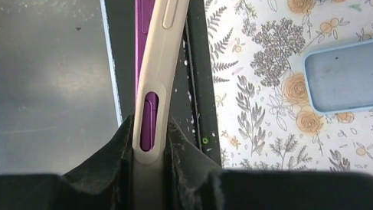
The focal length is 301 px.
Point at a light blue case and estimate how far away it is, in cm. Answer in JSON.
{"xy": [352, 77], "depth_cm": 33.8}
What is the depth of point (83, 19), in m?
0.485
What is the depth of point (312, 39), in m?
0.351
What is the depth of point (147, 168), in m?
0.099
